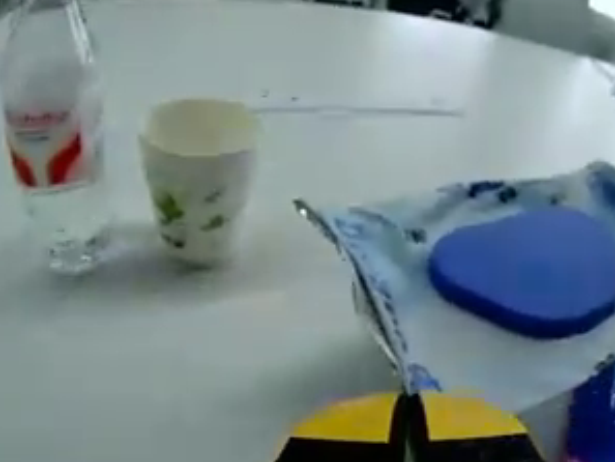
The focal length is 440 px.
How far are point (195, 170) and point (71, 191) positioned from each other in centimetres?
7.1

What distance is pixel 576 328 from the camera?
150 millimetres

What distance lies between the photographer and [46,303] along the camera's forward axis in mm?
222

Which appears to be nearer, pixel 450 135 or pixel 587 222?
pixel 587 222

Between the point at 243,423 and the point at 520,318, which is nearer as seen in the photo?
the point at 520,318

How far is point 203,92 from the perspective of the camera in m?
0.46

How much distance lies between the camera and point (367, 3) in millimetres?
2982

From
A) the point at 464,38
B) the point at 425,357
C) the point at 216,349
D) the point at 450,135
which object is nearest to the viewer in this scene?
the point at 425,357

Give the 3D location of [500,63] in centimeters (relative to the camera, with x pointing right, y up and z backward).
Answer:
(39.4, 35.4, -80.9)

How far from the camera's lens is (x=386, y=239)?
0.18 metres

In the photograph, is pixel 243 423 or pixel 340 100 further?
pixel 340 100

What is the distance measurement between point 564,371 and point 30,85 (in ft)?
0.85

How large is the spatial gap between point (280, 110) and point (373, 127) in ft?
0.33

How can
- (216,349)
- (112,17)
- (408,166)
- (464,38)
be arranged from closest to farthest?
(216,349) → (408,166) → (112,17) → (464,38)

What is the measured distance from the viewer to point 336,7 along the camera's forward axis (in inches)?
36.94

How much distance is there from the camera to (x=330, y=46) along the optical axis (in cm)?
66.2

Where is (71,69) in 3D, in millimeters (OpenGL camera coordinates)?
(-116, 72, -177)

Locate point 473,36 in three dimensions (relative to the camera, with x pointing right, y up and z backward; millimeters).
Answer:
(407, 499, -983)

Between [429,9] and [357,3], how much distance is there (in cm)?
88.3

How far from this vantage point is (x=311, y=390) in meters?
0.21

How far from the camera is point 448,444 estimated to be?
0.267 feet

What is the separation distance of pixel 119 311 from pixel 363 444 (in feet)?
0.61

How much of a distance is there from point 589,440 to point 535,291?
4.20 inches
